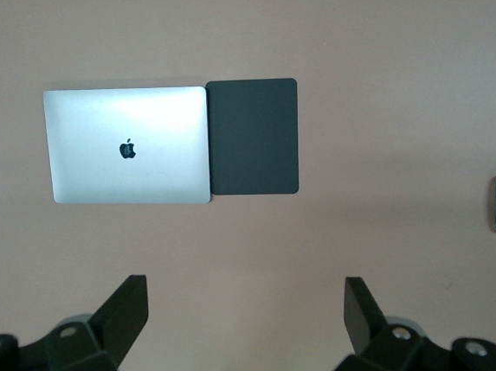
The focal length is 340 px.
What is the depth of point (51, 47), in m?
0.605
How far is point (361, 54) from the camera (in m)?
0.583
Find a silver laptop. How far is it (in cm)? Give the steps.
Position in the image: (126, 145)
Edge pixels: (49, 148), (208, 144)
Size in the image = √((208 − 49)² + (148 − 144)²) = 159 px
Actual size ≈ 30.5 cm
Distance from the camera = focal length × actual size ÷ size in the image = 340 × 30.5 ÷ 159 = 65.2 cm
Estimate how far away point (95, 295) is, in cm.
66.9
